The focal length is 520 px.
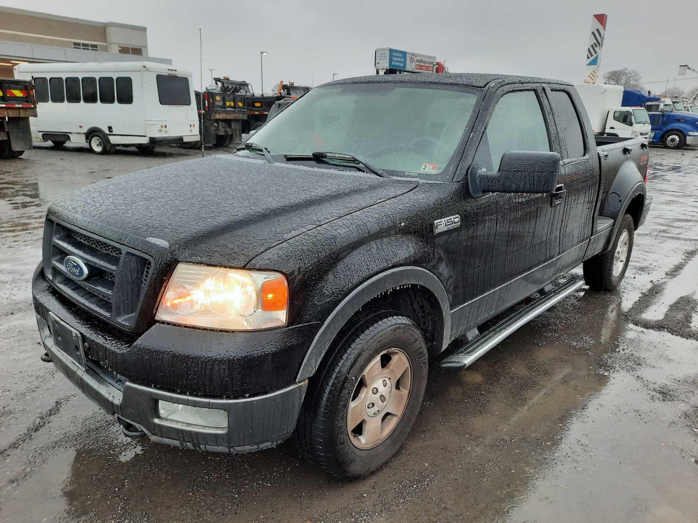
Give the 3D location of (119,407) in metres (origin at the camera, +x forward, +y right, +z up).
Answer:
(2.05, -0.91, -0.58)

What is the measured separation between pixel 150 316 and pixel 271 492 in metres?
1.03

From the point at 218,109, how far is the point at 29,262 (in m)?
13.2

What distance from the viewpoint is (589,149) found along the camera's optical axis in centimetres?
401

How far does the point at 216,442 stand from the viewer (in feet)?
6.45

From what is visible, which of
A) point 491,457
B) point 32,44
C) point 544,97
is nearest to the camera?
point 491,457

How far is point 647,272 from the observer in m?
5.82

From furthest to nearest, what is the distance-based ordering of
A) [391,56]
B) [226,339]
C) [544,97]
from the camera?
[391,56] → [544,97] → [226,339]

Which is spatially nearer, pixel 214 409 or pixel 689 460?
pixel 214 409

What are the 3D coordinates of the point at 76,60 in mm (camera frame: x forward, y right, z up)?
(40844, -21415, 15794)

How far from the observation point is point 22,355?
354cm

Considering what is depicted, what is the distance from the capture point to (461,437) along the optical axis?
111 inches

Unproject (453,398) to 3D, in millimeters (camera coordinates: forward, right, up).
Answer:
(3219, 646, -847)

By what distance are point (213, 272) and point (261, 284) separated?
19cm

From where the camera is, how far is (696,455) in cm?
272

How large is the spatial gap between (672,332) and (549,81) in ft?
7.46

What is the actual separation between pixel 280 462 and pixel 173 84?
15.5 m

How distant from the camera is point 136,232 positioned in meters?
2.09

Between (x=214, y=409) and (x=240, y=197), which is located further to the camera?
(x=240, y=197)

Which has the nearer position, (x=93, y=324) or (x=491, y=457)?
(x=93, y=324)

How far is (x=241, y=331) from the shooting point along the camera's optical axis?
1.90 meters

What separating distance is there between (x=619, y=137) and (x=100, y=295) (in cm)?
521

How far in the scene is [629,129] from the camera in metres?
20.3
